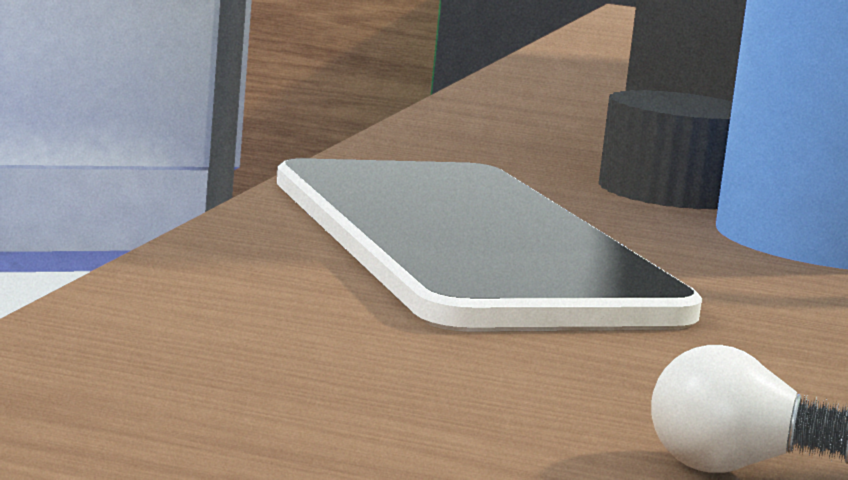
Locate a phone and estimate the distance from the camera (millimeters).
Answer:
(483,249), 471 millimeters

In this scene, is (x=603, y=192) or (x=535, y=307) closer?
(x=535, y=307)

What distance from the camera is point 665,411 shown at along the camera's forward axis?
0.34 metres

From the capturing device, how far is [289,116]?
3.05 m

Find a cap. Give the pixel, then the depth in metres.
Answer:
(665, 148), 0.581 metres

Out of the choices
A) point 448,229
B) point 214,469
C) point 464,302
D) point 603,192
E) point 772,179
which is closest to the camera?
point 214,469

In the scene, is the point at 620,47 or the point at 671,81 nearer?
the point at 671,81

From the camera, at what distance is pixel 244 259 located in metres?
0.47

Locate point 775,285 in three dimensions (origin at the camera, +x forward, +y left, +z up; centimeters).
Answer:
(49.7, -9.8, -1.3)

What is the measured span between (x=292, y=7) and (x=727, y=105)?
2.44 m

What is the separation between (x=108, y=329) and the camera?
0.40m

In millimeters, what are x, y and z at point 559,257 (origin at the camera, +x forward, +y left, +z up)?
(470, -36, -5)

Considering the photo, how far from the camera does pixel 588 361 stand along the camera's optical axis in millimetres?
412

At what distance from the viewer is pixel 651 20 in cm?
70.3

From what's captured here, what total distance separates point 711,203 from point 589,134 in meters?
0.12

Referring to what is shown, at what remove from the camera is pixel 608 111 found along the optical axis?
1.971 feet

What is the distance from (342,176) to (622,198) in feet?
0.34

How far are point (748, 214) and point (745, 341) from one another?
0.10 m

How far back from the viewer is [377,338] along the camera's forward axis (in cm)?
41.4
